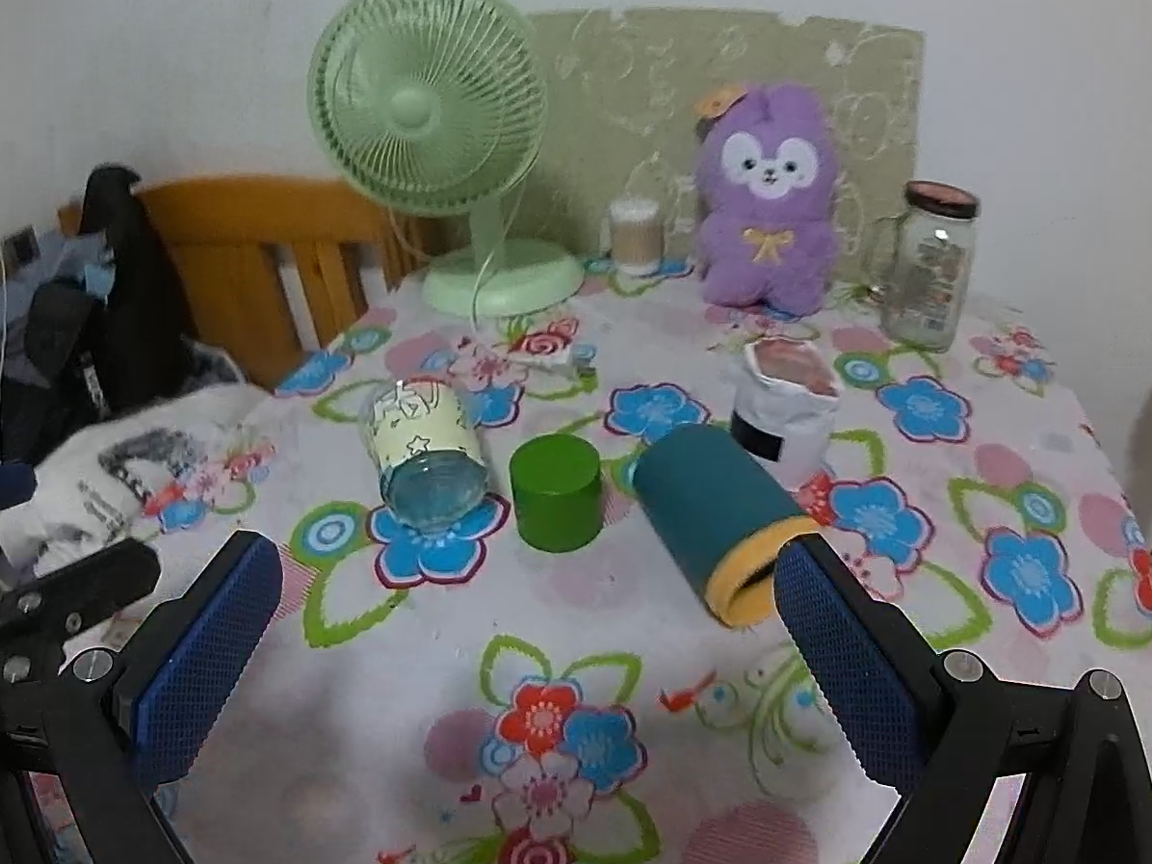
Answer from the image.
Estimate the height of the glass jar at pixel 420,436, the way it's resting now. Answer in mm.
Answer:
69 mm
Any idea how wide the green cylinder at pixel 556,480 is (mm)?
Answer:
46 mm
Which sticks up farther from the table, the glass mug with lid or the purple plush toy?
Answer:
the purple plush toy
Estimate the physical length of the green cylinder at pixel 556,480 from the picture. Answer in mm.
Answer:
66 mm
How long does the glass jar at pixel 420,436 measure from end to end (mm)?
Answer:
92 mm
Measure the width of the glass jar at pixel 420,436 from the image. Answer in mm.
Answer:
58 mm
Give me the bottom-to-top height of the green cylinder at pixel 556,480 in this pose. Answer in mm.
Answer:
46 mm
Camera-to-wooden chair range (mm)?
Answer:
838 mm
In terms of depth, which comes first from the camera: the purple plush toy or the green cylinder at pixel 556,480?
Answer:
the green cylinder
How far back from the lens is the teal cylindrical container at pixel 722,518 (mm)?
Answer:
260 mm
